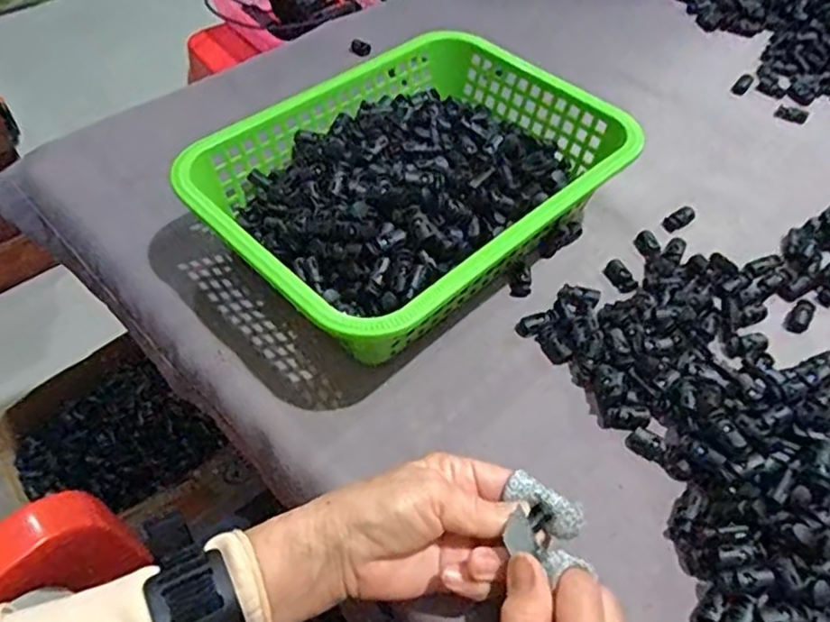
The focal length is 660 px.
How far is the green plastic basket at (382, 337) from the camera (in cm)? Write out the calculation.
Opposite edges: (262, 278), (526, 59)
Physical size ≈ 26.0 cm
Size in the image = √((526 − 262)² + (278 − 59)²) = 343 px
Distance = focal length × physical size ÷ size in the image = 660 × 26.0 ÷ 343 = 50.0 cm
